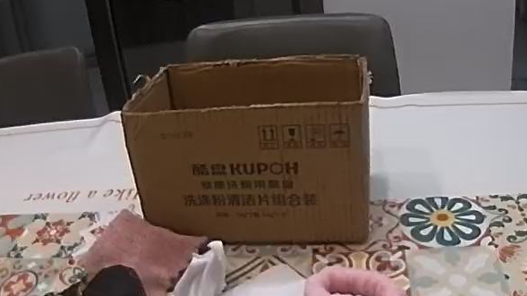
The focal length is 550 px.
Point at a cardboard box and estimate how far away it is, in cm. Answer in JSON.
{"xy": [239, 152], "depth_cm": 50.2}
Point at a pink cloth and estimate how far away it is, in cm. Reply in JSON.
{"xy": [130, 241], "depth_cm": 52.6}
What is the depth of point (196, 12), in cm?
349.1
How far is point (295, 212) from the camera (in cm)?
53.5
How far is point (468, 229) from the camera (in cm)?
56.4
